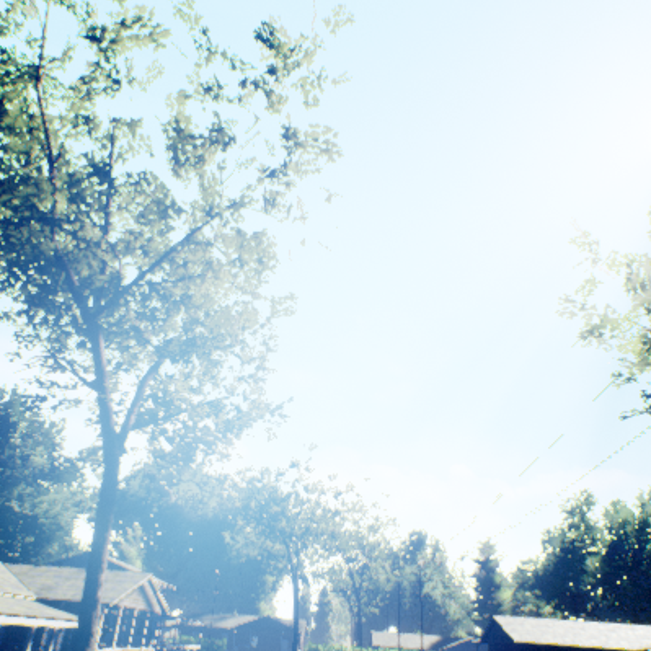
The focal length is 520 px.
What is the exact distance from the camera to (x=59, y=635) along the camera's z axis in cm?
2916

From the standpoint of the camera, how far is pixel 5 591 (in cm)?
2451

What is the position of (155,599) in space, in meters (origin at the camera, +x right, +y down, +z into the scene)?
(-12.33, 19.97, 34.85)

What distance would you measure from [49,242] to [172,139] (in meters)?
5.74

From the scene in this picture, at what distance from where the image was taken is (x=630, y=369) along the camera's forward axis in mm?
22384

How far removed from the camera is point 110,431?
16871 millimetres

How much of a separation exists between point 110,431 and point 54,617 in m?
12.5

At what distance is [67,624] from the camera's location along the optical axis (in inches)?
918

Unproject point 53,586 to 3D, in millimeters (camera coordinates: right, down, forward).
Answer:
(-16511, 15877, 28999)

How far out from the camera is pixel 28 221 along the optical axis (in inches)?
588

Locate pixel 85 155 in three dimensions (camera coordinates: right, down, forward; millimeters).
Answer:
(-7928, -5367, 17857)

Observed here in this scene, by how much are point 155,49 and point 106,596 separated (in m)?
27.3

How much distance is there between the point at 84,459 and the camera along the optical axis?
226ft

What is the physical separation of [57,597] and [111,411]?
17811 millimetres

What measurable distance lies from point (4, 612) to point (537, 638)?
40.8 m

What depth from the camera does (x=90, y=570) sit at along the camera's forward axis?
1471 centimetres

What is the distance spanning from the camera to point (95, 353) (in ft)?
58.2
